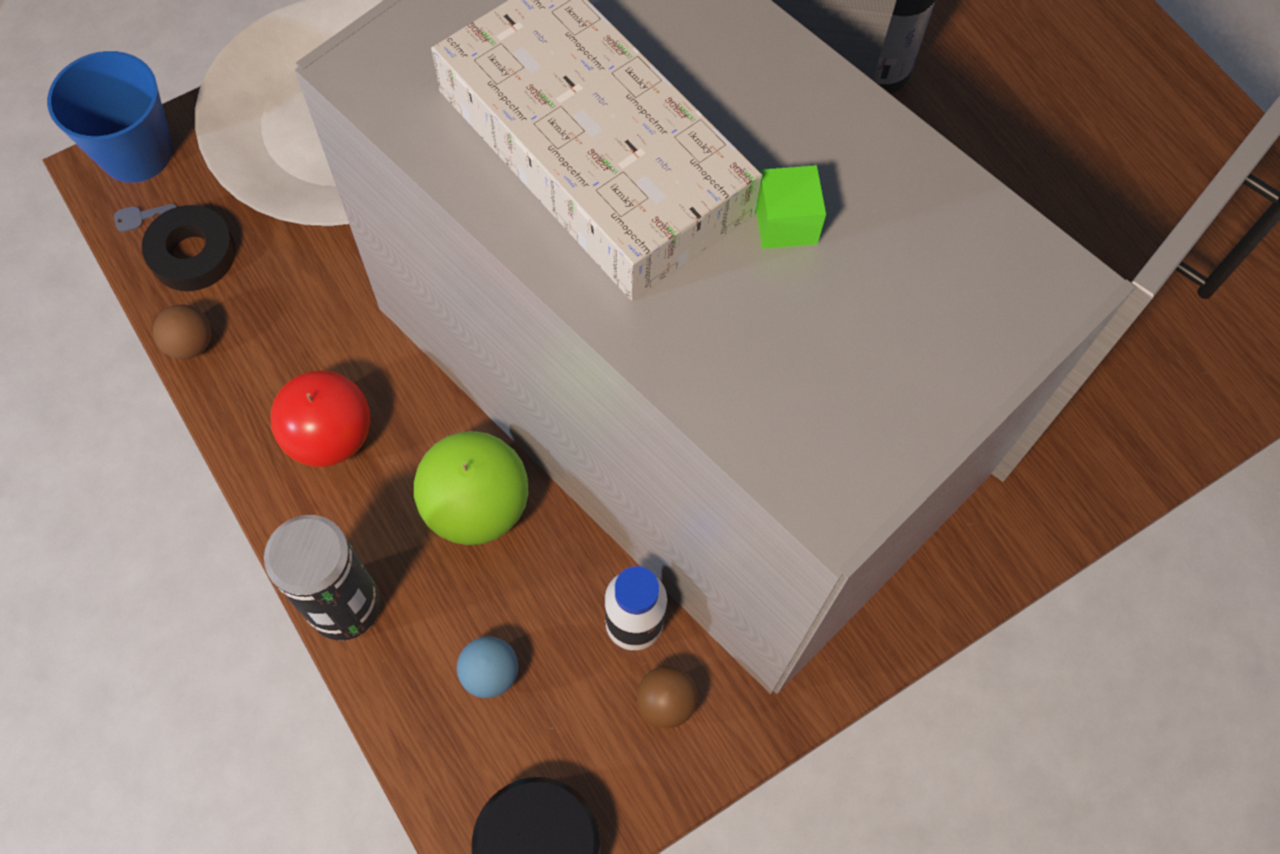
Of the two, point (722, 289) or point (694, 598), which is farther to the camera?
point (694, 598)

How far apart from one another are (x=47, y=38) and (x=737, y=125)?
1713 mm

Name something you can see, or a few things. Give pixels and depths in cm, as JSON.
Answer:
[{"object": "cup", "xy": [111, 107], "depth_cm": 106.9}, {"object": "bottle", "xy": [635, 608], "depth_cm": 84.6}]

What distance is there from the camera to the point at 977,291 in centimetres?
70.6

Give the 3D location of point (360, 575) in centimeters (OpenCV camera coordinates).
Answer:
(-18.8, 10.0, 85.8)

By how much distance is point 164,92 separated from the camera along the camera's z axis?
6.622 ft

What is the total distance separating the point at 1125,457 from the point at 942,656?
0.22 m

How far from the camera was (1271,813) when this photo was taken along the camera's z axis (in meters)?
1.62

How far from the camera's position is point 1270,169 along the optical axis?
1100 mm

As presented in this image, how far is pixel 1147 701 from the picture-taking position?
1.68 meters

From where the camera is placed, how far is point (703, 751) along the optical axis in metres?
0.90

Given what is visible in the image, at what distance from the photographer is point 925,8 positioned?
3.374ft

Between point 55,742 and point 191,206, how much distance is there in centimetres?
90.8

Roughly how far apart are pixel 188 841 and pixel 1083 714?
1151mm

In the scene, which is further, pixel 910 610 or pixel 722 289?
pixel 910 610

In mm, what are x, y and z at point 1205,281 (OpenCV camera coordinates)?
(418, -108, 944)

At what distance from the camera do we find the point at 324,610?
844 millimetres

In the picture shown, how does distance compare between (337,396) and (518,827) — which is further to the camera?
(337,396)
